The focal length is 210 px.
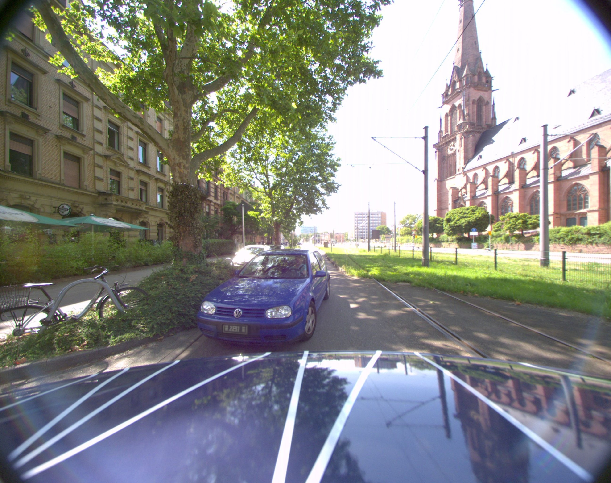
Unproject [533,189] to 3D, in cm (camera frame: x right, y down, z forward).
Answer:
(4299, -1021, 4076)

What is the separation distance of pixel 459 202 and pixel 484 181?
268 inches

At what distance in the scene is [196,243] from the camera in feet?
20.6

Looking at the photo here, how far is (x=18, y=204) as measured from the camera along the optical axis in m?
11.4

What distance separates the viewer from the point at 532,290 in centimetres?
633

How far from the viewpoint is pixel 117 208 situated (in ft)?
52.1

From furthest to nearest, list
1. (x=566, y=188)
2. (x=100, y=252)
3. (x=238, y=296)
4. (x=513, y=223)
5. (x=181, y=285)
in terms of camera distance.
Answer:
(x=566, y=188) > (x=513, y=223) > (x=100, y=252) > (x=181, y=285) > (x=238, y=296)

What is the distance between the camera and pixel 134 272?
11517mm

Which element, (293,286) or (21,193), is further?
(21,193)

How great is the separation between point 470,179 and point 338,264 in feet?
207

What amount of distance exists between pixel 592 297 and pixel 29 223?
18907mm

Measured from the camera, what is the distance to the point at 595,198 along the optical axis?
32363mm

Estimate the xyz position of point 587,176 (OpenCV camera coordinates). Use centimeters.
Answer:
(4426, -1062, 3386)

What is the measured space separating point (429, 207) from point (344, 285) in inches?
264

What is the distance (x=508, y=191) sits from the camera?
44.6 meters

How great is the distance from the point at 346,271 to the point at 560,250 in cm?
3220

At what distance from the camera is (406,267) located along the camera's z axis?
12571mm

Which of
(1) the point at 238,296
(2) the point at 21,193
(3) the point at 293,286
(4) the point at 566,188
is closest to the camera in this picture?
(1) the point at 238,296

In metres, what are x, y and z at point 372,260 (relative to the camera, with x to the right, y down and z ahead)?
(5.38, 1.40, 17.64)

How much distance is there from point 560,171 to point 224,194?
5976cm

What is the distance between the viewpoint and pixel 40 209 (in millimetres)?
12323

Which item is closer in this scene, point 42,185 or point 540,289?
point 540,289

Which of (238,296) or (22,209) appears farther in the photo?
(22,209)
